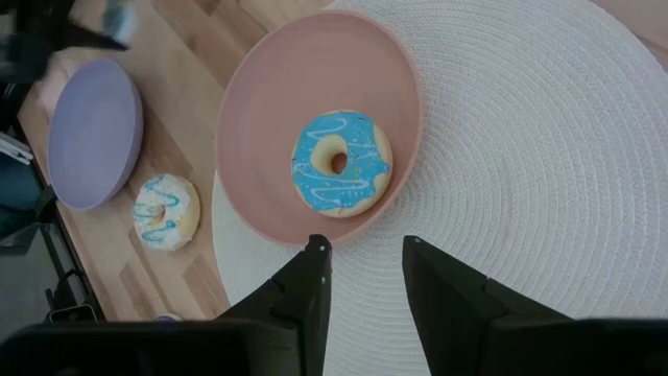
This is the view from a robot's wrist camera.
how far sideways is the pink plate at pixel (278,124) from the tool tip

64 mm to the left

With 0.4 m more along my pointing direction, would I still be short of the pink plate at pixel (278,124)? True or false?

false

